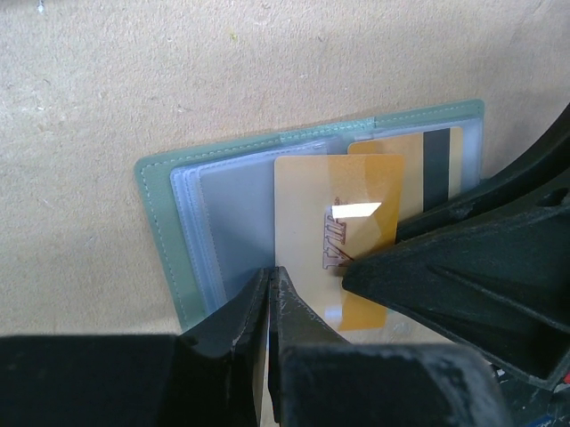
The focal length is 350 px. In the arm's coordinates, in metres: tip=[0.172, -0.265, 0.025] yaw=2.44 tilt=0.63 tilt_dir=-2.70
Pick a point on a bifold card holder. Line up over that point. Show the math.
Bifold card holder: at (207, 195)
Where the gripper would land: (262, 262)
Error right in the picture: about -0.024 m
Error up in the picture: about 0.033 m
Picture right, in the arm's axes = (cos(yaw), sin(yaw)) = (cos(2.44), sin(2.44)) = (-0.764, 0.645)
Picture up, in the arm's axes = (-sin(yaw), cos(yaw)) = (-0.645, -0.764)
Move = error right * picture right + error up * picture up = -0.024 * (-0.764, 0.645) + 0.033 * (-0.645, -0.764) = (-0.003, -0.041) m
Target = tip + move = (0.172, -0.265) + (-0.003, -0.041) = (0.169, -0.306) m
Length of the move = sqrt((-0.003)^2 + (-0.041)^2) = 0.041 m
Lined up before moving (within 0.02 m)? 0.041 >= 0.02, so no
